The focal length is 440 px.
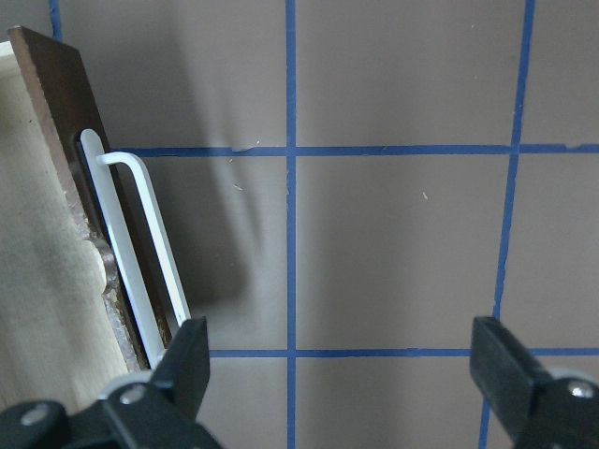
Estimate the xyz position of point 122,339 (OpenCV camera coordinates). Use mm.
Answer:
(-132, 83, 311)

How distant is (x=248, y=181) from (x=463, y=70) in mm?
251

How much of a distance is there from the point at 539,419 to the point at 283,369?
459mm

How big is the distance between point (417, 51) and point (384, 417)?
0.422 m

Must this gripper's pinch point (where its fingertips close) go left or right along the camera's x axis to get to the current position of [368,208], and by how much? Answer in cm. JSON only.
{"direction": "right", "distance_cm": 5.5}

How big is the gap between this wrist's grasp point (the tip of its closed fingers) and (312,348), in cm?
37.2

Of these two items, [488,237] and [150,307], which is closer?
[150,307]

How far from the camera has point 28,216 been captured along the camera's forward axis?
0.360 metres

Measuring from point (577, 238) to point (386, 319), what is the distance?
231mm

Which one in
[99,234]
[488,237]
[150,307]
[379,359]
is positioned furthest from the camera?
[379,359]

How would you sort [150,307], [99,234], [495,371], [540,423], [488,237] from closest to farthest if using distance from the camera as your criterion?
1. [540,423]
2. [495,371]
3. [99,234]
4. [150,307]
5. [488,237]

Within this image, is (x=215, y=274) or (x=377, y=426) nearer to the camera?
(x=215, y=274)

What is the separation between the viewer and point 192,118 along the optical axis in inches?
18.00

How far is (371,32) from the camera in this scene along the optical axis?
439mm

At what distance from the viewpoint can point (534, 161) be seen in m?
0.468

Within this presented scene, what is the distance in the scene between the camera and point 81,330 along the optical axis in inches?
14.91

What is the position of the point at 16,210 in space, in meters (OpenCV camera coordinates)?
(-0.239, -0.010, 0.359)

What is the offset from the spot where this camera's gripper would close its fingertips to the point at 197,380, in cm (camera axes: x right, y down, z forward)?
(-4.4, 0.8, -2.9)

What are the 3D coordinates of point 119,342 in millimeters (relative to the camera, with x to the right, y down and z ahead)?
(-134, 85, 311)

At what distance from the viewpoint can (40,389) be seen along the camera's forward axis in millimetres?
387

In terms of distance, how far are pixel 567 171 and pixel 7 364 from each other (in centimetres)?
57.4

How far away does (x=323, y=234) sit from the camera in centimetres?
48.5

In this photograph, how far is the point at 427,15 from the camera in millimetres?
436

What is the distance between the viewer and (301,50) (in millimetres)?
443

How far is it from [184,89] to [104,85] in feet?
0.272

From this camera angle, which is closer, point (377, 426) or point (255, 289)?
point (255, 289)

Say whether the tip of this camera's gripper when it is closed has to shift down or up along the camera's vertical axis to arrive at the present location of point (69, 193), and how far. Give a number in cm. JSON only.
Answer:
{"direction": "up", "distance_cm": 5.8}
